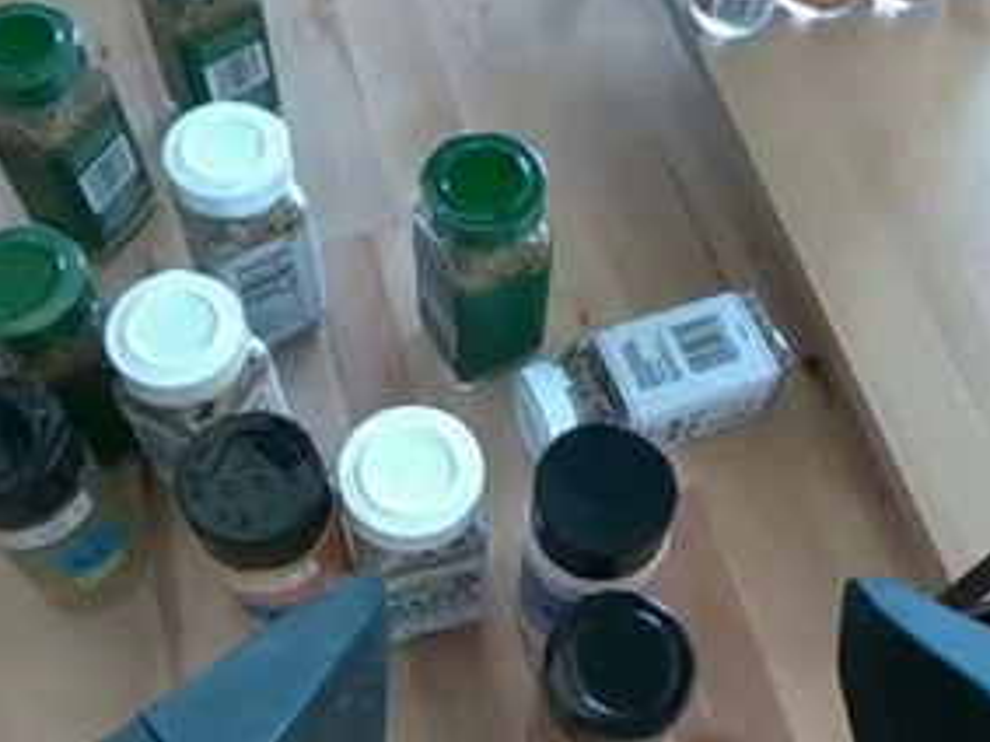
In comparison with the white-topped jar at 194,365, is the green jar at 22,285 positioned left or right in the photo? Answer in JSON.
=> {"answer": "left"}
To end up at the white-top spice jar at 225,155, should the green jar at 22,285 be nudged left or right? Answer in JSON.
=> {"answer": "right"}
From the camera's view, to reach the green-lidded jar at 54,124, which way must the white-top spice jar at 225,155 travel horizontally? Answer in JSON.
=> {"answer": "left"}
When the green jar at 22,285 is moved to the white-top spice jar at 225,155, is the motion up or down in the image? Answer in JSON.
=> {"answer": "up"}
